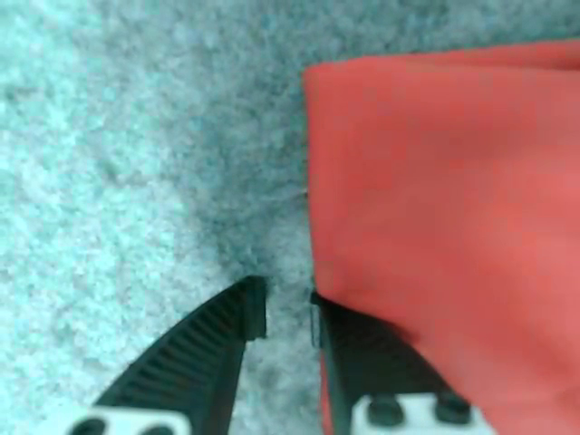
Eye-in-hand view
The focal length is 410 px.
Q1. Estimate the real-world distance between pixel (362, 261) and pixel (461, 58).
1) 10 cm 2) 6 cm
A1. 2

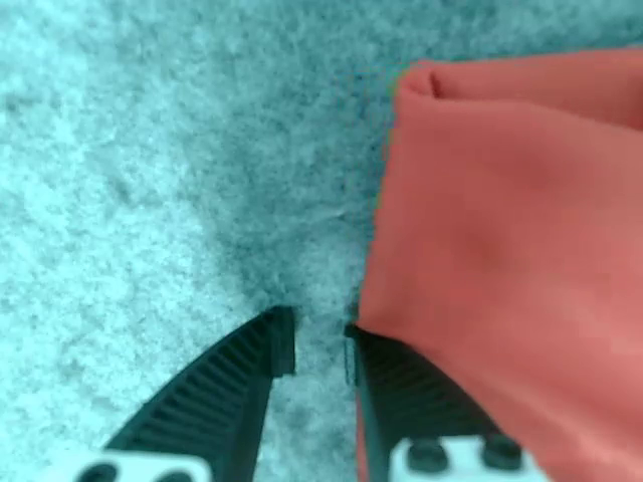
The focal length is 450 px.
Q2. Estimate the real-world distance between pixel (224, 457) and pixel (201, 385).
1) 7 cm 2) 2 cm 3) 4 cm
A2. 2

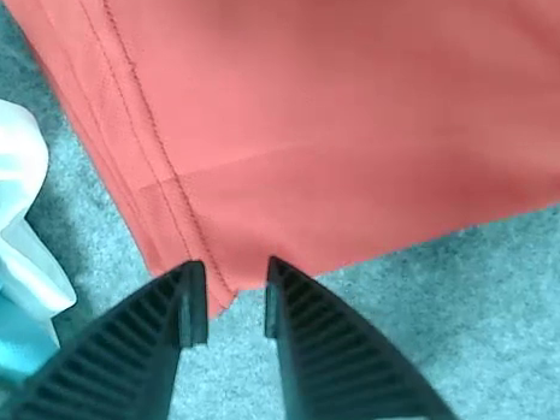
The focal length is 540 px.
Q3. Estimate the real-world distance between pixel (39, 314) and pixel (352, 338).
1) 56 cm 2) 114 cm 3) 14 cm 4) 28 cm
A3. 3

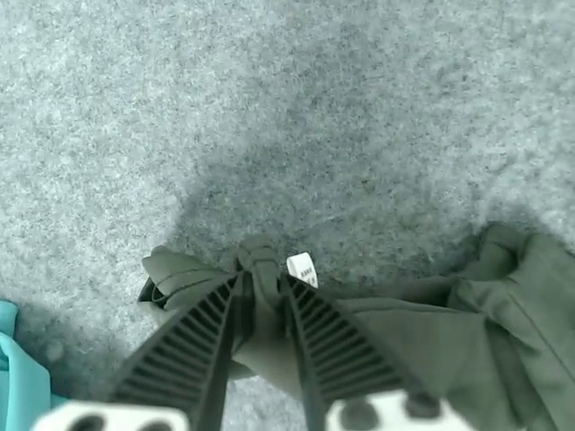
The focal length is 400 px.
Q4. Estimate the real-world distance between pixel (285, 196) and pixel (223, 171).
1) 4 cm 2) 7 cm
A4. 1

